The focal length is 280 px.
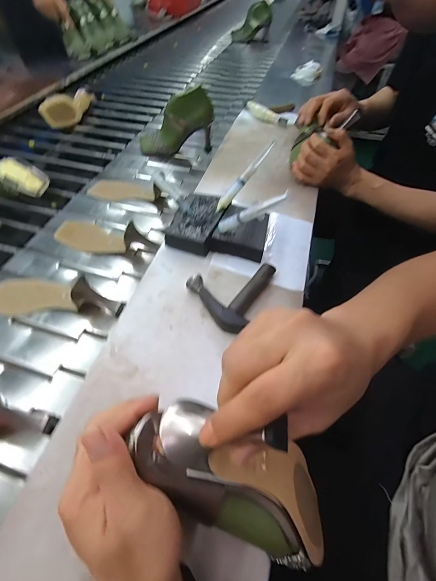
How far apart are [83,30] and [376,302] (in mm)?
1685

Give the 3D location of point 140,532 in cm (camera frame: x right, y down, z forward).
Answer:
(-4.8, 14.9, 17.4)

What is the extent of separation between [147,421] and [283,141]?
28.86 inches

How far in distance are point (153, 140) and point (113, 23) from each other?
1.05m

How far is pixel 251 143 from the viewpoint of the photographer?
0.72m

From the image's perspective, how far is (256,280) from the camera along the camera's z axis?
426mm

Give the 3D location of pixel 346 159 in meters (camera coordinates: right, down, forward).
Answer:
(0.250, -0.254, 0.549)

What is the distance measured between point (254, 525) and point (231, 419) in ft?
0.46

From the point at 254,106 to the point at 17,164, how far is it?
0.64 meters

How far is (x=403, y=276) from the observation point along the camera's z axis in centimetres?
29.2

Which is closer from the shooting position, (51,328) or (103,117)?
(51,328)

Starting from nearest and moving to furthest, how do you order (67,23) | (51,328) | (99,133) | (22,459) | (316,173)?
(22,459), (51,328), (316,173), (99,133), (67,23)

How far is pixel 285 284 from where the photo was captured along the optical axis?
452mm

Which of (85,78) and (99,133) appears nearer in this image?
(99,133)

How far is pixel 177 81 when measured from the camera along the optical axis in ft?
3.98

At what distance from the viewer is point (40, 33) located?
1186 millimetres

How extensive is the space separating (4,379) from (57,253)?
0.832 ft

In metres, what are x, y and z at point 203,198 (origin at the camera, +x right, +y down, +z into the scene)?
(-0.027, -0.171, 0.522)

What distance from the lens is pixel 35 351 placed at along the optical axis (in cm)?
43.4

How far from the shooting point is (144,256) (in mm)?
579

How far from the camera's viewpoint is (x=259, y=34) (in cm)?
165.1

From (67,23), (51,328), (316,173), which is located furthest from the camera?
(67,23)
